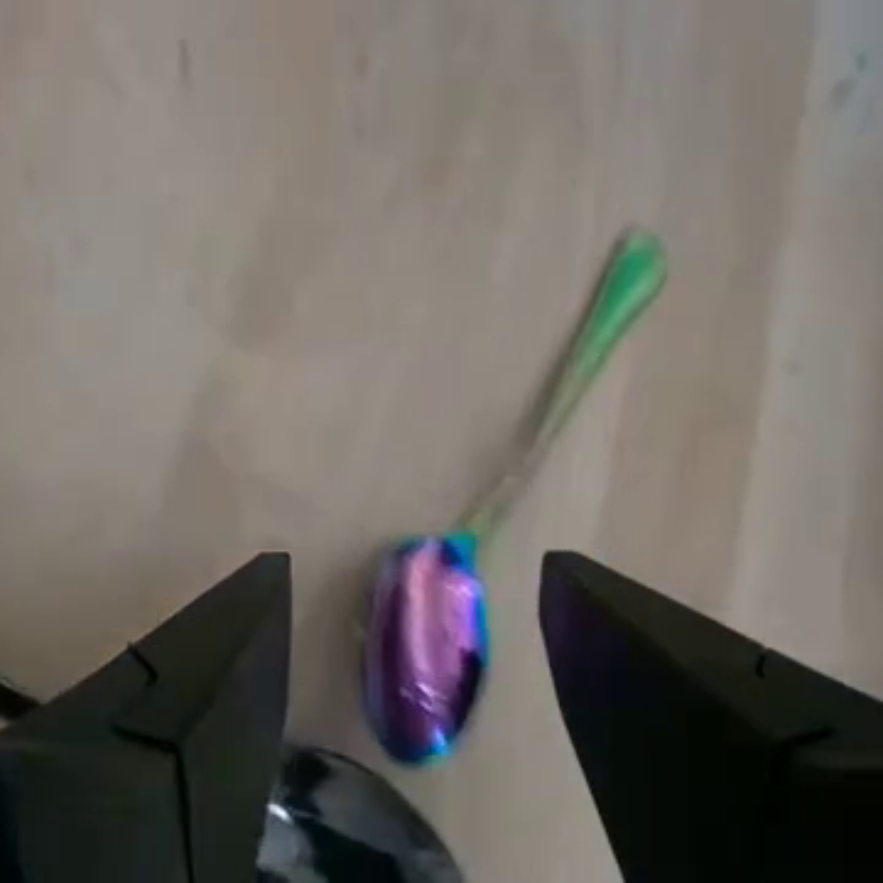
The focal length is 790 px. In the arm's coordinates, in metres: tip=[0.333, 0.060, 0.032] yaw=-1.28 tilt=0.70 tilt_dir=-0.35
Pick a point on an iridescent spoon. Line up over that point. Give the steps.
Iridescent spoon: pixel (423, 658)
Where the gripper would land: (311, 583)
Error right in the image ≈ 0.014 m
Error up in the image ≈ -0.013 m
Image right, in the arm's axes = (cos(yaw), sin(yaw)) = (cos(-1.28), sin(-1.28)) = (0.287, -0.958)
Image up, in the arm's axes = (-sin(yaw), cos(yaw)) = (0.958, 0.287)
Move = error right × image right + error up × image up = 0.014 × (0.287, -0.958) + (-0.013) × (0.958, 0.287) = (-0.008, -0.017) m
Goal = tip + move = (0.333, 0.060) + (-0.008, -0.017) = (0.325, 0.043) m
Length of the move = √((-0.008)² + (-0.017)²) = 0.019 m
Lined up already (within 0.02 m)? 0.019 < 0.02, so yes
